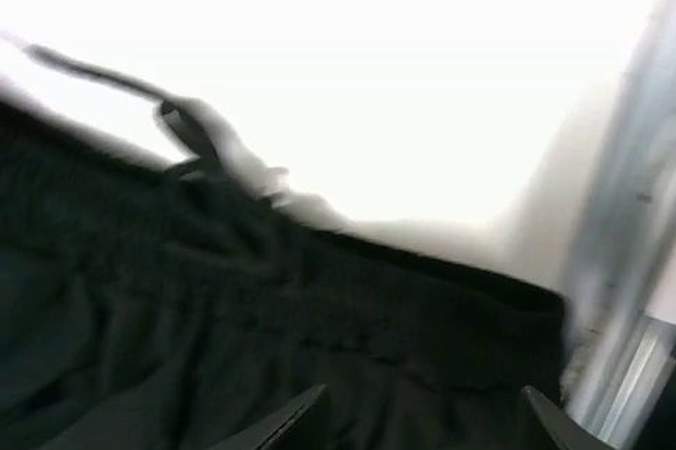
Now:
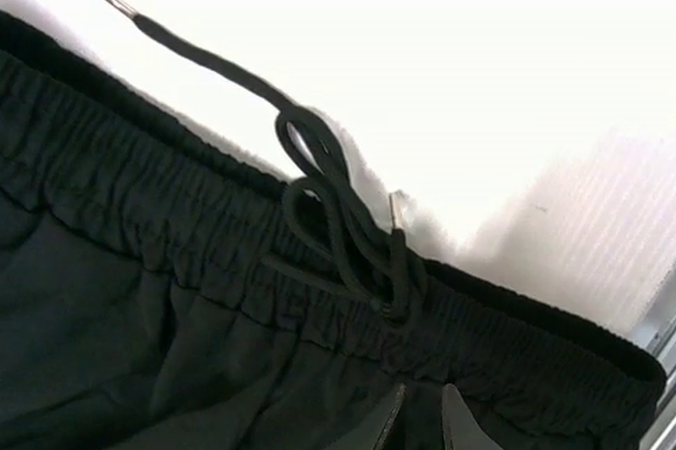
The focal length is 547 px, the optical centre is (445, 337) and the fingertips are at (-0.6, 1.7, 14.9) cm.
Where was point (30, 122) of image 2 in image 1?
out of view
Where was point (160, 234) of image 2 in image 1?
[75, 234]
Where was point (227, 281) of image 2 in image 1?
[139, 270]
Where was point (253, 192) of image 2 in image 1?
[148, 185]
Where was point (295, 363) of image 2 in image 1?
[213, 341]
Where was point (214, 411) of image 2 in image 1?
[147, 392]
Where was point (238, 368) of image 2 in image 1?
[164, 351]
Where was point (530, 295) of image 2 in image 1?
[437, 255]
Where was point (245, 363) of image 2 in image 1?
[169, 346]
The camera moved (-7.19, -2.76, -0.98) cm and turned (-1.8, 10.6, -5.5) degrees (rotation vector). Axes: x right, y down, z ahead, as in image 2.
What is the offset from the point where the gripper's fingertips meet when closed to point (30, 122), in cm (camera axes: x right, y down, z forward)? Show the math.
Same point in image 1: out of view, so can't triangulate
Depth by eye ~ 16.9 cm
Right of the camera ~ -13.0 cm
Down from the camera ~ -6.8 cm
Offset = (right, down, depth) - fingertips = (-13.0, -6.8, 16.9) - (-0.6, 1.7, 14.9) = (-12.4, -8.5, 2.0) cm
Between the fingers? no
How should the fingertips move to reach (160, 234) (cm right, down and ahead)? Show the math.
Same point in image 1: (75, 234)
Lens distortion: small
Corrected for the turn = (75, 234) rotated by (1.8, -10.6, 5.5) degrees = (-84, 151)
Parallax in x = -84 - 160 = -244 px
Pixels from centre = -84 - 445 = -529 px
Depth = (focal length * move right - pixels from centre * move ahead) / parallax = (547 * (-7.19) - (-529) * (-0.98)) / (-244) = (-3932.93 - 518.42) / (-244) = -4451.35 / (-244) = 18.2 cm
Right of the camera = (x - centre x) * depth / focal length = (160 - 445) * 18.2 / 547 = -9.5 cm
Down from the camera = (y - centre y) * depth / focal length = (234 - 337) * 18.2 / 547 = -3.4 cm
Offset = (right, down, depth) - fingertips = (-9.5, -3.4, 18.2) - (-0.6, 1.7, 14.9) = (-8.9, -5.1, 3.3) cm
Between the fingers? no
